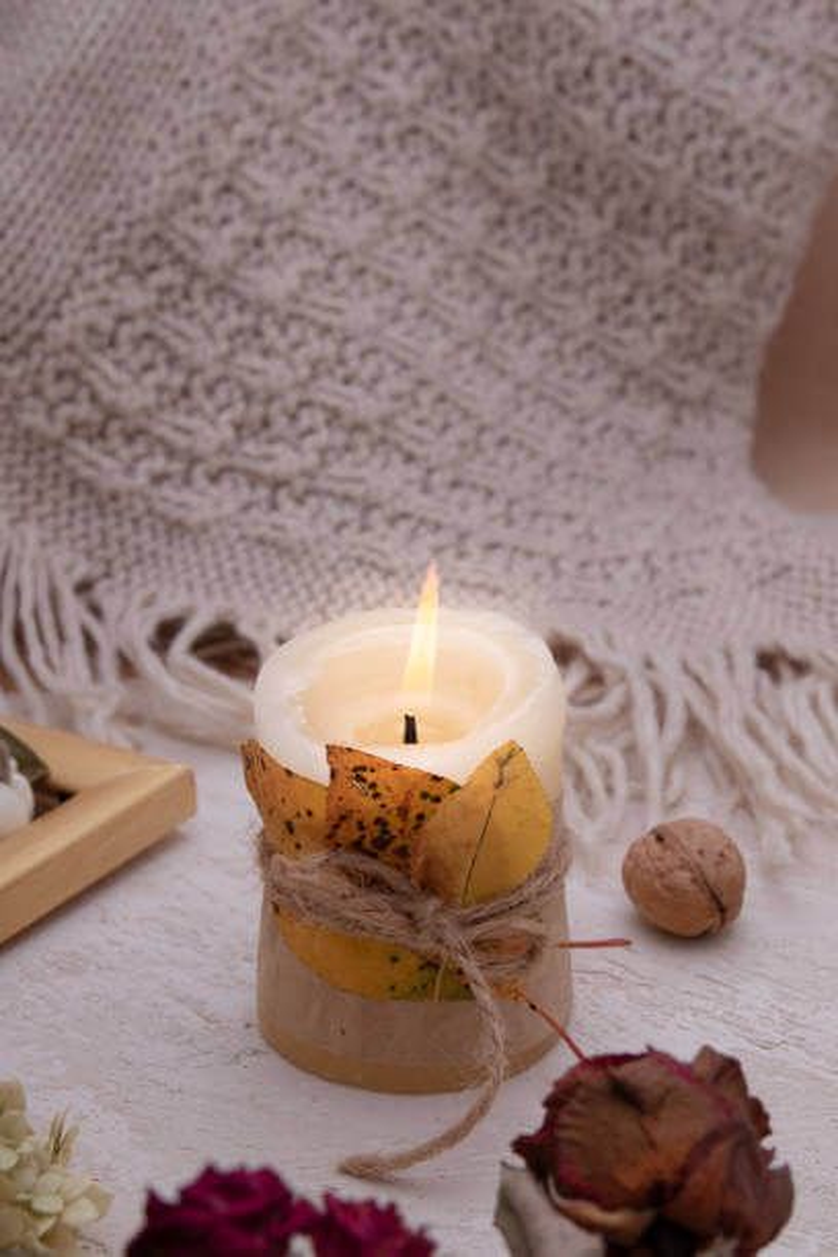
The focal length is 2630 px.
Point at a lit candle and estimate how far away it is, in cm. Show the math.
Location: (420, 684)
Edges: (255, 693), (563, 693)
Size in pixels = 563 - 255 = 308 px
Physical size ≈ 7.7 cm
Depth = focal length · physical size / size in pixels = 2630 · 7.7 / 308 = 65.8 cm
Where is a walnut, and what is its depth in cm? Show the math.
Location: (684, 878)
Edges: (627, 851), (740, 902)
Size in pixels = √((740 - 627)² + (902 - 851)²) = 124 px
Physical size ≈ 3.4 cm
Depth = focal length · physical size / size in pixels = 2630 · 3.4 / 124 = 72.1 cm
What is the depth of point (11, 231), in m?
0.925
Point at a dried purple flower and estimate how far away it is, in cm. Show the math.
Location: (224, 1216)
Edges: (130, 1243), (311, 1206)
Size in pixels = √((311 - 130)² + (1243 - 1206)²) = 185 px
Physical size ≈ 3.4 cm
Depth = focal length · physical size / size in pixels = 2630 · 3.4 / 185 = 48.3 cm
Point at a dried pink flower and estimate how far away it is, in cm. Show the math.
Location: (660, 1153)
Edges: (543, 1122), (791, 1188)
Size in pixels = √((791 - 543)² + (1188 - 1122)²) = 257 px
Physical size ≈ 5.1 cm
Depth = focal length · physical size / size in pixels = 2630 · 5.1 / 257 = 52.2 cm
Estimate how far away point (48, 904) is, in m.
0.724
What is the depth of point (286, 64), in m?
0.949
